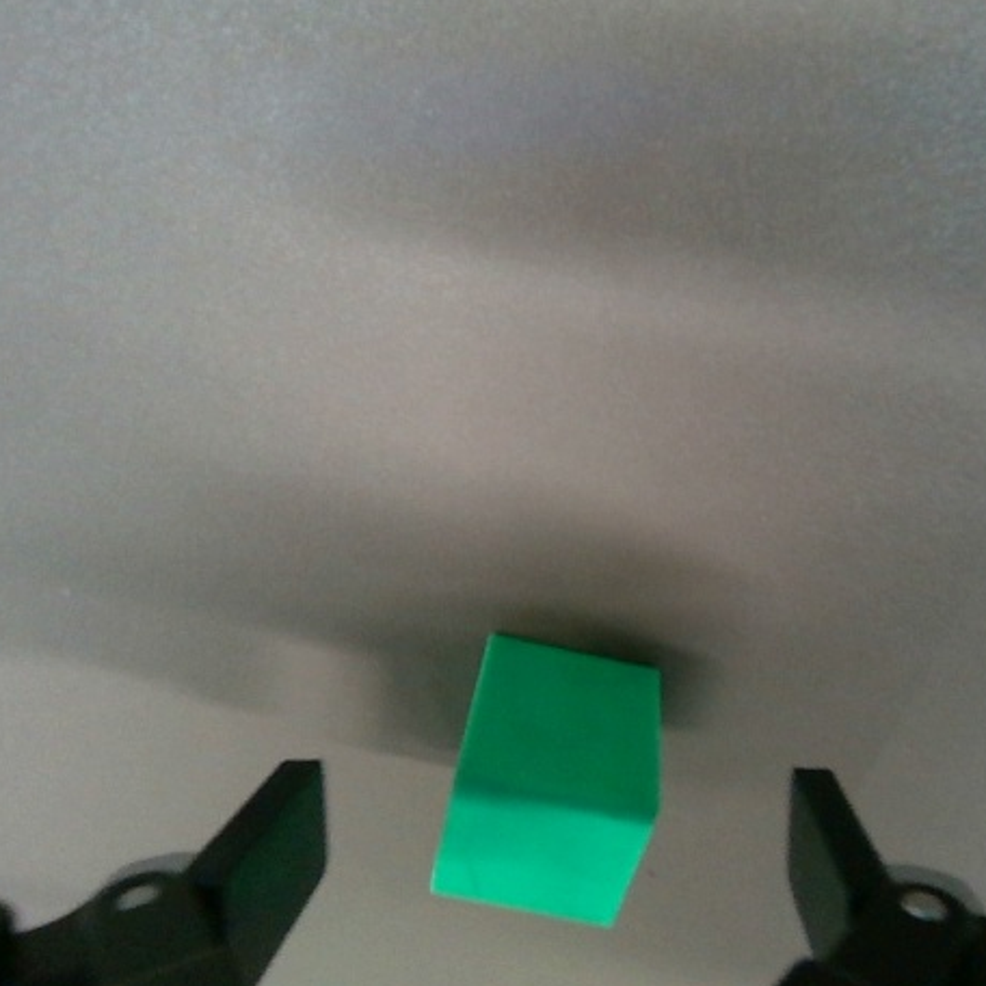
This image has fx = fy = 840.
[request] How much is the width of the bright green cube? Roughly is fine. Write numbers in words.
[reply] thirty-three millimetres
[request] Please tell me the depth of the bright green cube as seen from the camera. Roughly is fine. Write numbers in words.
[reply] one hundred thirty-four millimetres
